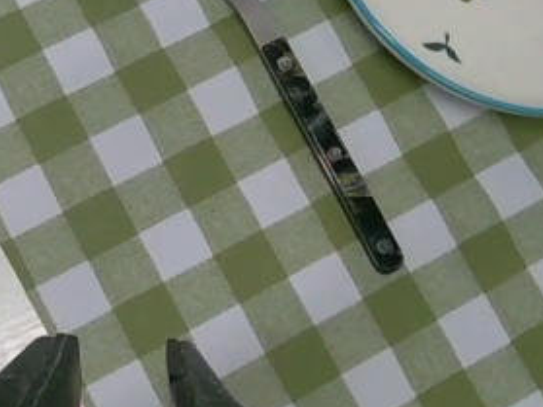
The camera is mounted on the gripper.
In this image, the depth of the surface at [119, 256] is roughly 32.7 cm.
Looking at the surface at [471, 51] and the surface at [49, 244], the one further back is the surface at [471, 51].
The distance separating the surface at [119, 256] and the surface at [446, 382] is roughly 15.3 cm.
Seen from the camera, the surface at [76, 224] lies at a depth of 32.6 cm.
From where the picture was taken, the surface at [100, 30] is about 35.0 cm away.
The depth of the surface at [343, 172] is 34.9 cm.
